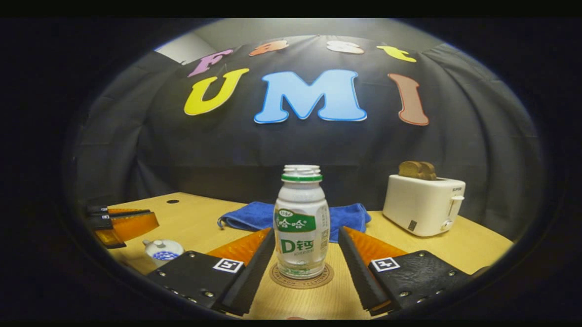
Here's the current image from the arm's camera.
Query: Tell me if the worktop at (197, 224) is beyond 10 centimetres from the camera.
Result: yes
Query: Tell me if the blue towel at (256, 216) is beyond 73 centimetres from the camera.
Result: no
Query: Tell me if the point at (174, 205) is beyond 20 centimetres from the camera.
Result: yes
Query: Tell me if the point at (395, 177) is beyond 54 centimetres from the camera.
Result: no
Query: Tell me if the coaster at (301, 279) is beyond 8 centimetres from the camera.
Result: yes
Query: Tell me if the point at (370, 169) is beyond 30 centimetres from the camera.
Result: yes
